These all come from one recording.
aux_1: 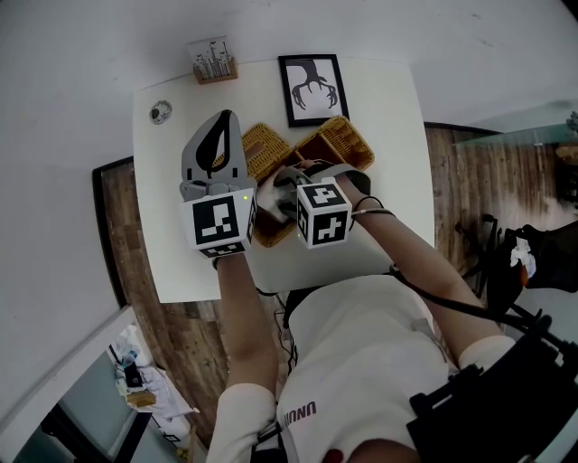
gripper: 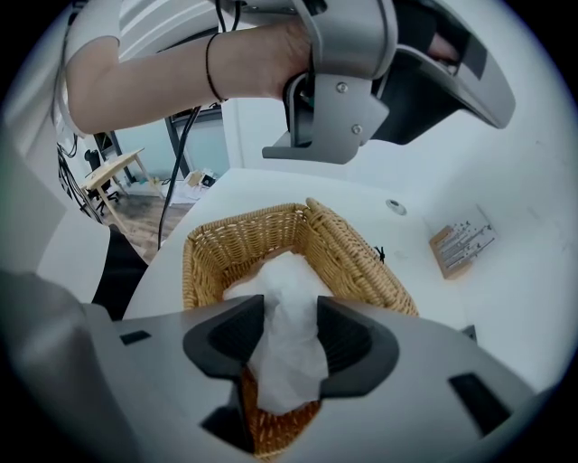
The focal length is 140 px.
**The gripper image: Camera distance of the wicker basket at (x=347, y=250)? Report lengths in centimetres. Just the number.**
11.2

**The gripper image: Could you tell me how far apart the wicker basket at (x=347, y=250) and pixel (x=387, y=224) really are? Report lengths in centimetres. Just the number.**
25.5

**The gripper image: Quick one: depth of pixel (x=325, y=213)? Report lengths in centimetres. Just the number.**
13.5

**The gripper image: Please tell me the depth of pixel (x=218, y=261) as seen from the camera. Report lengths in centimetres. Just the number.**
16.0

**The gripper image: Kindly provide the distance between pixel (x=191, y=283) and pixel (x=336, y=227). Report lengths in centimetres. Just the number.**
13.4

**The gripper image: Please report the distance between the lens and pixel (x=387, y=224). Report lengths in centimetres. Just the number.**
28.5

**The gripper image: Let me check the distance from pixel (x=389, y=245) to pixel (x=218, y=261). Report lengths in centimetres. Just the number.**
31.1

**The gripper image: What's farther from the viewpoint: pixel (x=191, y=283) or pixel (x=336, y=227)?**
pixel (x=336, y=227)

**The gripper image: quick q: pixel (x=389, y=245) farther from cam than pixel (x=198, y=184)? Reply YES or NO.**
NO

